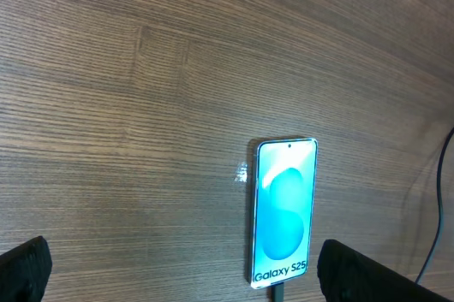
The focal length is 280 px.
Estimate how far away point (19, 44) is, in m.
0.169
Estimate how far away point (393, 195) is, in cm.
34.9
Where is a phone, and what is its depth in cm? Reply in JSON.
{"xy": [284, 171], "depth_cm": 25.9}
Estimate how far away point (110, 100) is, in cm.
19.6
